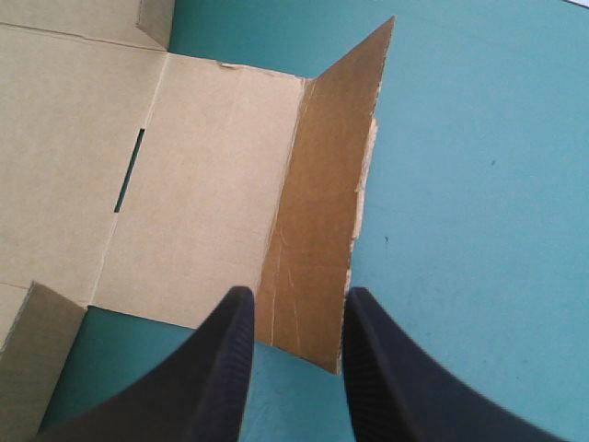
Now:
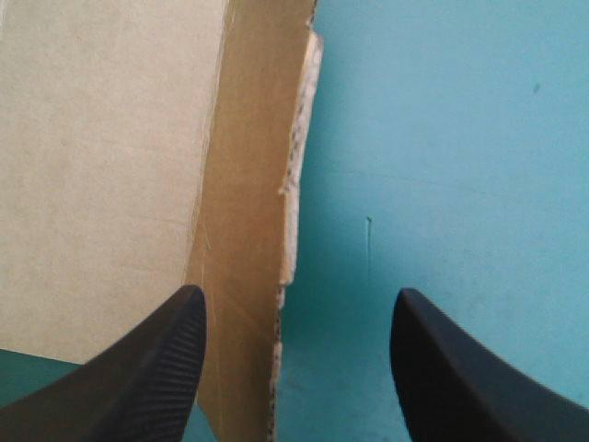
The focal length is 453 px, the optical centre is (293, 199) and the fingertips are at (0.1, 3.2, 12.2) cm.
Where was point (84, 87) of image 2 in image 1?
[206, 145]
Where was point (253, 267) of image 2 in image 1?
[330, 239]
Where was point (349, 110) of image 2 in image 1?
[376, 169]
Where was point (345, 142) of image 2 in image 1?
[373, 188]
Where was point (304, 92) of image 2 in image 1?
[368, 145]
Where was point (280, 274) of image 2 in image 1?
[353, 233]
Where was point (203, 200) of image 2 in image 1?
[279, 218]
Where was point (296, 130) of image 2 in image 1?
[365, 162]
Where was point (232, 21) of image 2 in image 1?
[305, 111]
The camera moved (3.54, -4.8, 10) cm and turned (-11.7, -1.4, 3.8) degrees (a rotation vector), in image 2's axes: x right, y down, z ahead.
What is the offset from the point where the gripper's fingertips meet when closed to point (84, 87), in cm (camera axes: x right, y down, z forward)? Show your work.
In image 1: (206, 145)
Lens distortion: small
Corrected for the turn = (206, 145) rotated by (11.7, 1.4, -3.8) degrees = (207, 54)
Disparity in x = 207 - 84 = 123 px
Pixels from centre = 207 - 293 = -86 px
Depth = (focal length * move right - pixels from centre * move ahead) / disparity = (453 * 3.54 - (-86) * 10) / 123 = (1603.62 - (-860)) / 123 = 2463.62 / 123 = 20.0 cm
Right of the camera = (x - centre x) * depth / focal length = (84 - 293) * 20.0 / 453 = -9.2 cm
Down from the camera = (y - centre y) * depth / focal length = (87 - 199) * 20.0 / 453 = -4.9 cm
Offset = (right, down, depth) - fingertips = (-9.2, -4.9, 20.0) - (0.1, 3.2, 12.2) = (-9.3, -8.1, 7.8) cm
Would closing now pinch that exact spot? no
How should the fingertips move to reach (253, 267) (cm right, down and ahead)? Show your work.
In image 1: (330, 239)
Lens distortion: small
Corrected for the turn = (330, 239) rotated by (11.7, 1.4, -3.8) degrees = (341, 143)
Disparity in y = 143 - 267 = -124 px
Pixels from centre = 143 - 199 = -56 px
Depth = (focal length * move down - pixels from centre * move ahead) / disparity = (453 * (-4.8) - (-56) * 10) / (-124) = (-2174.4 - (-560)) / (-124) = -1614.4 / (-124) = 13.0 cm
Right of the camera = (x - centre x) * depth / focal length = (253 - 293) * 13.0 / 453 = -1.1 cm
Down from the camera = (y - centre y) * depth / focal length = (267 - 199) * 13.0 / 453 = 2.0 cm
Offset = (right, down, depth) - fingertips = (-1.1, 2.0, 13.0) - (0.1, 3.2, 12.2) = (-1.2, -1.2, 0.8) cm
Would closing now pinch that exact spot? maybe
